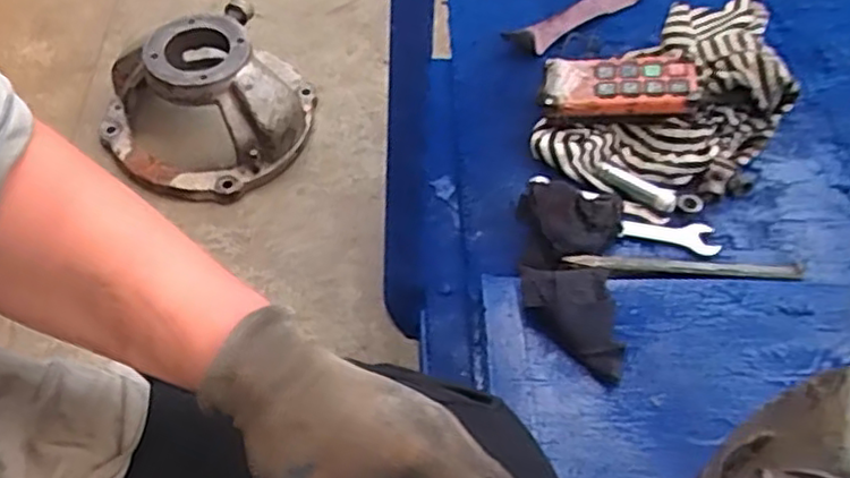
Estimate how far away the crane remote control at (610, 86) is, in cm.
81.6
